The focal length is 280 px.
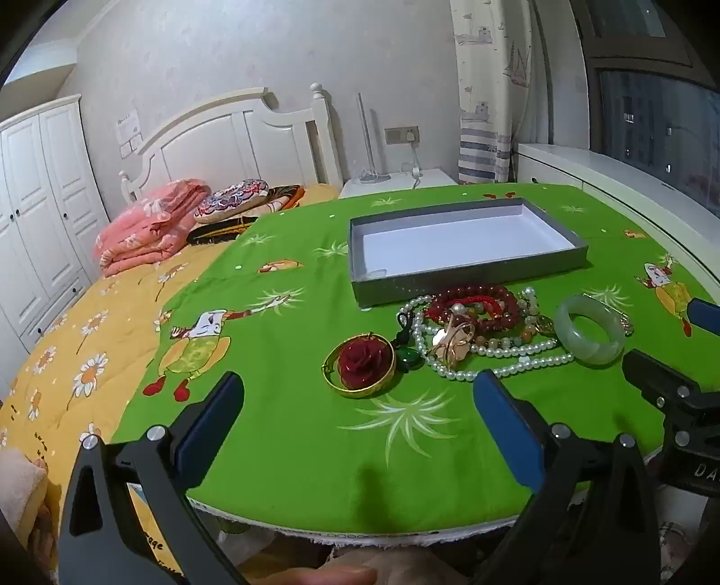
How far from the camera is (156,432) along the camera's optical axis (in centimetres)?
6.2

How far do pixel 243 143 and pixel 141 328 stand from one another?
1.124 meters

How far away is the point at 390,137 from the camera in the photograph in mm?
1278

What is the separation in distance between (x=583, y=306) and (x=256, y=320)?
0.350 m

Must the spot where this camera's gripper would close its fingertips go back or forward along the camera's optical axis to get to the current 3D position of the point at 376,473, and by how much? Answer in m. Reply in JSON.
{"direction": "forward", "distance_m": 0.023}

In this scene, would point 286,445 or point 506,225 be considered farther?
point 506,225

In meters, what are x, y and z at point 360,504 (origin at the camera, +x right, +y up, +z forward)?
(0.001, -0.130, 0.138)

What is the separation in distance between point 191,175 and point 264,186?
2.241ft

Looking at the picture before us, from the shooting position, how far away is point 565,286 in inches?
9.84

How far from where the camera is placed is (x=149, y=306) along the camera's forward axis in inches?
29.63

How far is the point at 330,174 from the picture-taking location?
137.9 cm

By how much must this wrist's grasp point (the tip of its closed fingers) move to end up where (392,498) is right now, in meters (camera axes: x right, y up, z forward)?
(0.021, -0.090, 0.007)

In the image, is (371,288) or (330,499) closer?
(330,499)

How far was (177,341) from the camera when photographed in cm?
29.5

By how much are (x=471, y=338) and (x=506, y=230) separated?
0.233 meters

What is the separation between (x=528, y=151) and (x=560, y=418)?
3.028ft

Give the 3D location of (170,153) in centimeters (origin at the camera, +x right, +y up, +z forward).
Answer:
(-117.4, 88.9, 126.3)

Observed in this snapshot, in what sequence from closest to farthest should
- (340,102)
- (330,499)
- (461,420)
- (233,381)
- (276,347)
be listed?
(233,381), (330,499), (461,420), (276,347), (340,102)

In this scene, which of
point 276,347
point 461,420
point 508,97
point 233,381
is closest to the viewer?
point 233,381

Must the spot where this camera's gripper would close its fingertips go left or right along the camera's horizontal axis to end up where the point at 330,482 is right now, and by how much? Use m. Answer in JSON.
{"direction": "left", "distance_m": 0.019}

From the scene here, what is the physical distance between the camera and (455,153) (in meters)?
1.300

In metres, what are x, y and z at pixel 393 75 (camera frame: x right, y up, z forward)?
(0.173, 1.117, 1.068)

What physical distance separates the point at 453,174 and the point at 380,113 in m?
0.520

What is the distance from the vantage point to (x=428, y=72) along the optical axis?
1039mm

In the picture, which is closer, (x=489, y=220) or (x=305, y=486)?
(x=305, y=486)

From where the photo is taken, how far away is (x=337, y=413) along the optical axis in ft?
0.643

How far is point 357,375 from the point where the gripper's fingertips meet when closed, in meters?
0.078
